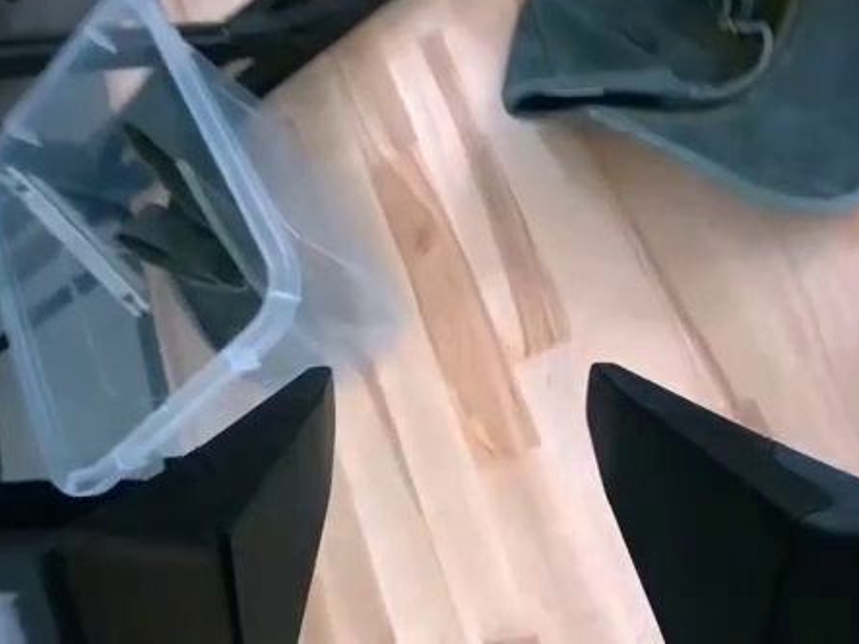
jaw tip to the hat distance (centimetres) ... 30
